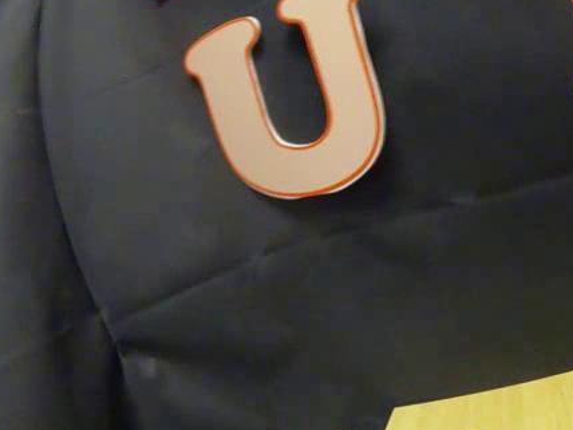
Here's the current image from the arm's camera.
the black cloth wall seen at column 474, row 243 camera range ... 0.49m
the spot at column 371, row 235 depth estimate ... 0.55m
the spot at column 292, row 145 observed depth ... 0.56m
